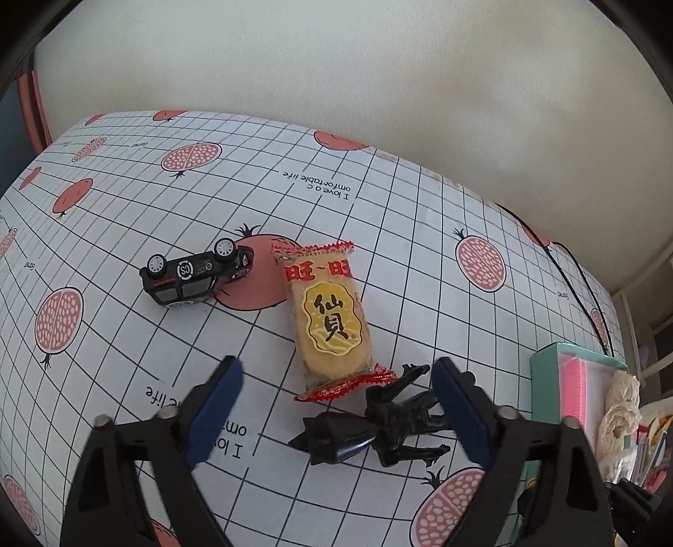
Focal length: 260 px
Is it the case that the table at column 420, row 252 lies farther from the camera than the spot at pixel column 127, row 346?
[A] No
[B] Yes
B
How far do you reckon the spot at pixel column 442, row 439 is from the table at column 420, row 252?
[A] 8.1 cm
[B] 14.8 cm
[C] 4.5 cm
B
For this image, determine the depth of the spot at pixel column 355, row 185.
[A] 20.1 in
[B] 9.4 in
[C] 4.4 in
B
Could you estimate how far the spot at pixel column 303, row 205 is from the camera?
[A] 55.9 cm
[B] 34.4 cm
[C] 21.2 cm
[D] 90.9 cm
C
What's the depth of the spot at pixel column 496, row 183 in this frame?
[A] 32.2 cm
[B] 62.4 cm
A
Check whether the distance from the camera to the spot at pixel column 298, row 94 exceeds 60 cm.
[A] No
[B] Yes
A
